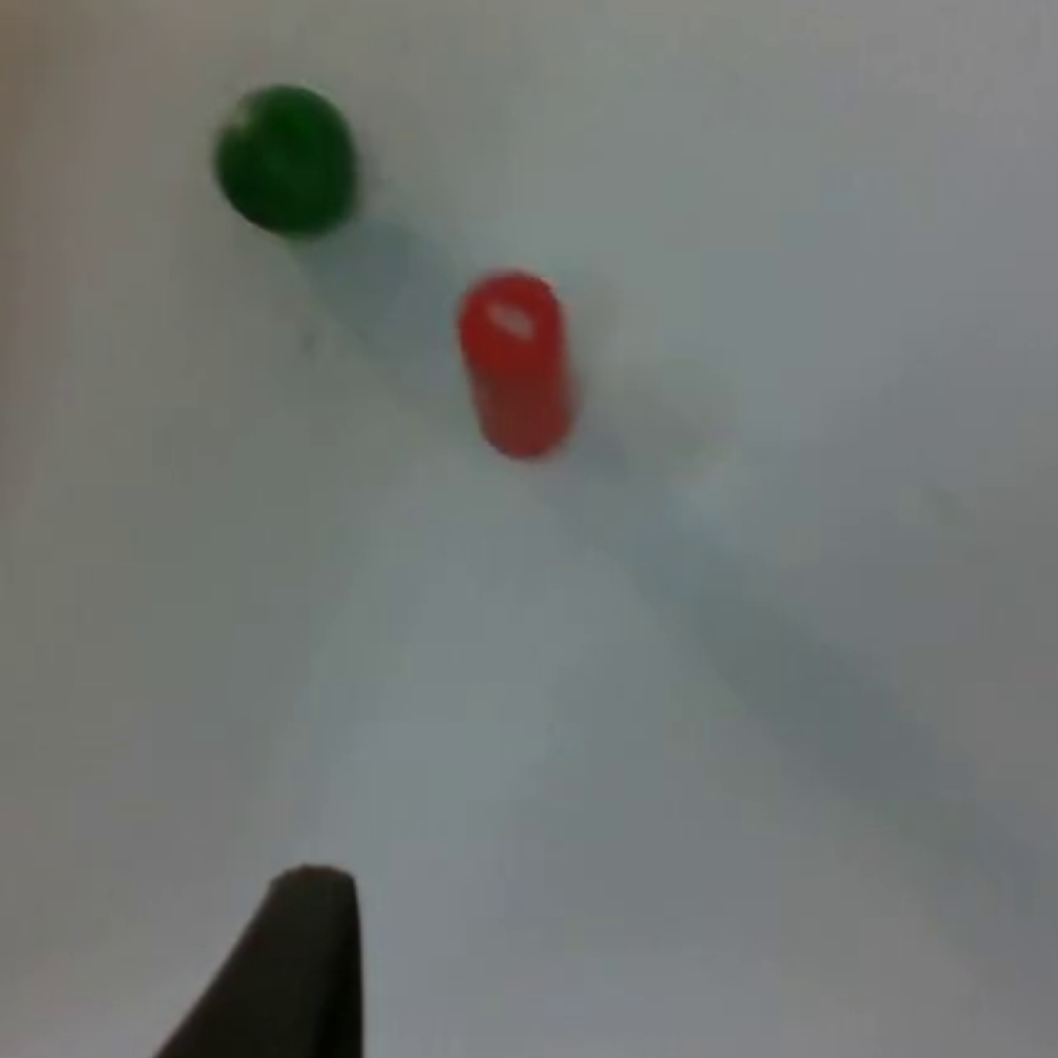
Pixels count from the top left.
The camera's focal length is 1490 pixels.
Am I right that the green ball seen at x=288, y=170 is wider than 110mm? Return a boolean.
False
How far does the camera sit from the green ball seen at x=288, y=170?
17.8in.
